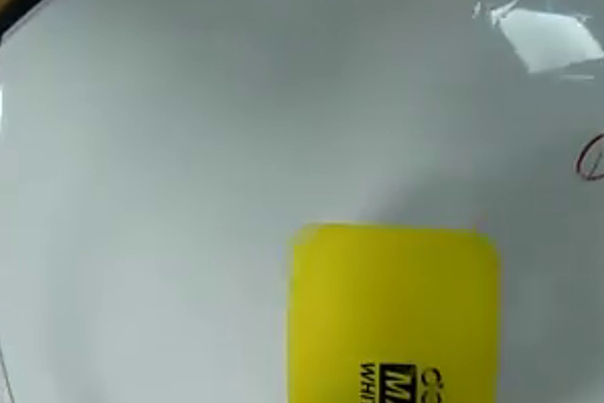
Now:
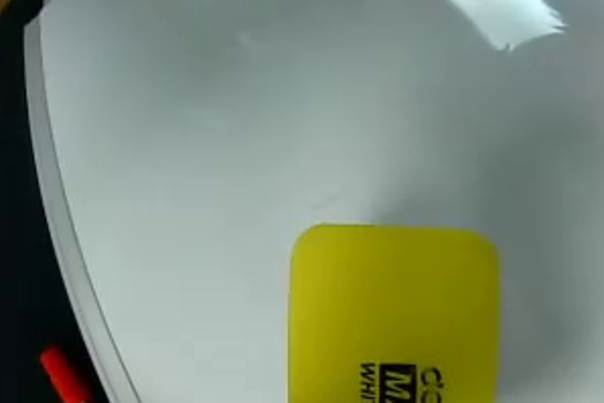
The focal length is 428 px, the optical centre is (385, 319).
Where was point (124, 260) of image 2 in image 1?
[22, 345]
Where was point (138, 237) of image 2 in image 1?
[31, 328]
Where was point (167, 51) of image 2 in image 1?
[68, 133]
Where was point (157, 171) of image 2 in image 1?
[46, 267]
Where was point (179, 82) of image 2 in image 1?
[70, 173]
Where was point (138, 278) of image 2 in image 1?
[31, 365]
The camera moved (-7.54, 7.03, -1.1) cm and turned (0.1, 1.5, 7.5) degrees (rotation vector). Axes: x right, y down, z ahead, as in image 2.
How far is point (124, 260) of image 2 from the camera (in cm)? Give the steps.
In image 1: (22, 345)
Lens distortion: too large to triangulate
Depth ≈ 18.0 cm
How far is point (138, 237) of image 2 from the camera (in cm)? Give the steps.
In image 1: (31, 328)
Lens distortion: too large to triangulate
Depth ≈ 18.0 cm
